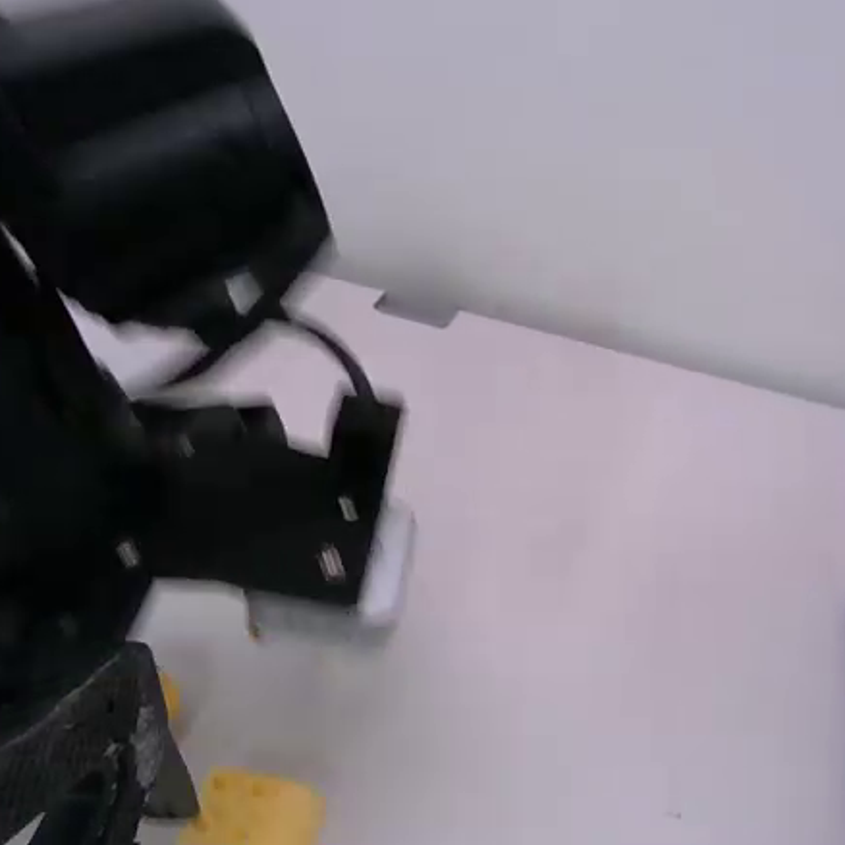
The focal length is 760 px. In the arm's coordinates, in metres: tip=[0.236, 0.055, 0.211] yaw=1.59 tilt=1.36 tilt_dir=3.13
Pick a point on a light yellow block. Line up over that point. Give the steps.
Light yellow block: pixel (253, 815)
Where the gripper would land: below the image
Error right in the image: about -0.083 m
Error up in the image: about 0.077 m
Image right, in the arm's axes = (cos(yaw), sin(yaw)) = (cos(1.59), sin(1.59)) = (-0.019, 1.000)
Image up, in the arm's axes = (-sin(yaw), cos(yaw)) = (-1.000, -0.019)
Move = error right * image right + error up * image up = -0.083 * (-0.019, 1.000) + 0.077 * (-1.000, -0.019) = (-0.075, -0.084) m
Target = tip + move = (0.236, 0.055) + (-0.075, -0.084) = (0.161, -0.029) m
Distance to move = sqrt((-0.075)^2 + (-0.084)^2) = 0.113 m
Lined up to begin with (within 0.02 m)? 0.113 >= 0.02, so no
